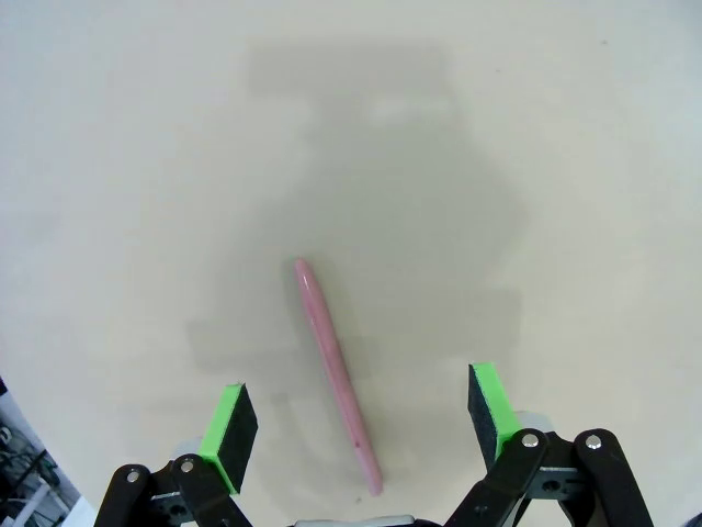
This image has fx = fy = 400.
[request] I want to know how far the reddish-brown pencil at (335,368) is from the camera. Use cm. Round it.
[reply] Somewhere near 18 centimetres.
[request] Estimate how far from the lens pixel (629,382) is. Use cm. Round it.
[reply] Pixel (629,382) sits about 19 centimetres away.
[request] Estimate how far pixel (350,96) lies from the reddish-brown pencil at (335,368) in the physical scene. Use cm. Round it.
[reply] I'd say 12 centimetres.
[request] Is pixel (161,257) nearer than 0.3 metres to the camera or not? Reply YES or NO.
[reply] YES.
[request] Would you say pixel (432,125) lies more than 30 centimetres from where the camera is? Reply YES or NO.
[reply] NO.
